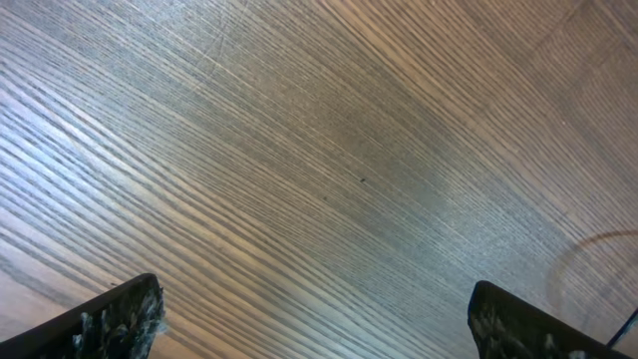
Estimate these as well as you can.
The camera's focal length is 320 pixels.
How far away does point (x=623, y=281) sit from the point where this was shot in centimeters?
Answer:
24.9 cm
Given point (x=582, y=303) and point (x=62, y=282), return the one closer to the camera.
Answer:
point (x=62, y=282)
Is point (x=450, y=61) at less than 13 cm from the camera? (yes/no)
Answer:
no
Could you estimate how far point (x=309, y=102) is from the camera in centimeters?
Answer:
18.4 cm
